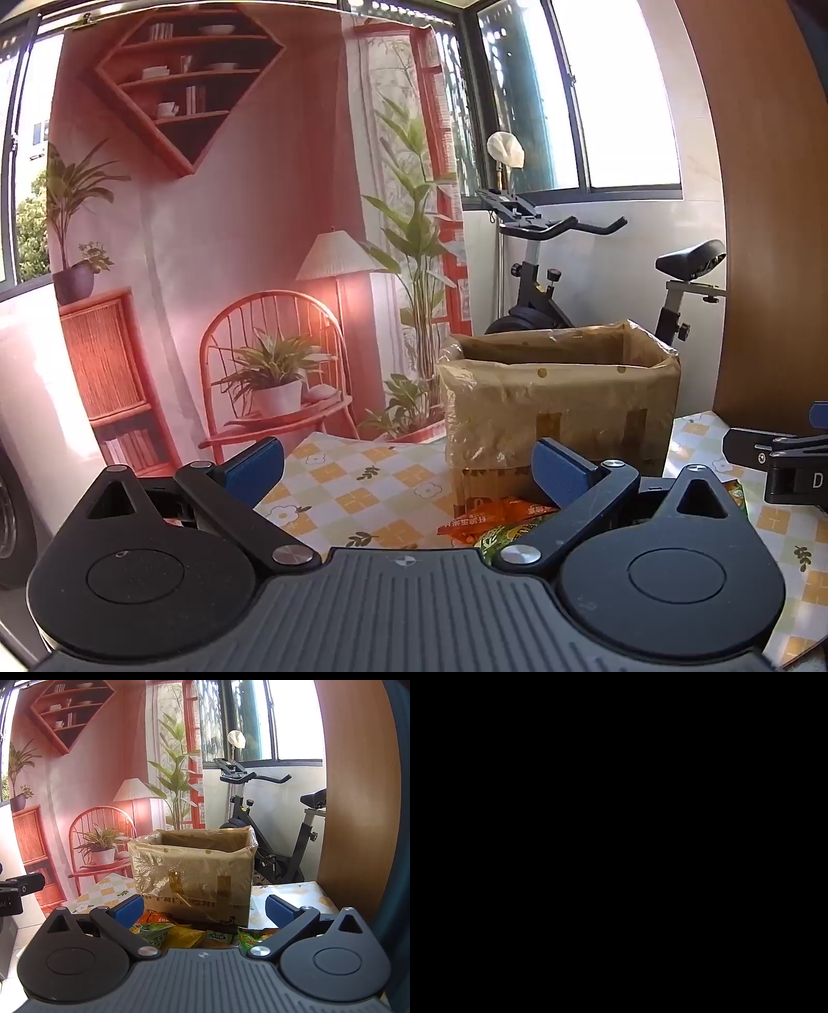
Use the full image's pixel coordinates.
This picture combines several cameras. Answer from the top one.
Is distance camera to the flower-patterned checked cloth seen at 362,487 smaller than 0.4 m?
No.
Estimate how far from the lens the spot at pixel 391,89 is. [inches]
Its depth is about 40.1 in.
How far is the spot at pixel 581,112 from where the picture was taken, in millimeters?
Somewhere near 1365 mm.
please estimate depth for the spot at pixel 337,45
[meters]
0.879 m or so.
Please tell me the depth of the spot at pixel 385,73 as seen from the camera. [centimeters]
It's roughly 99.7 cm from the lens.
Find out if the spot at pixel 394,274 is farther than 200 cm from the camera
No.
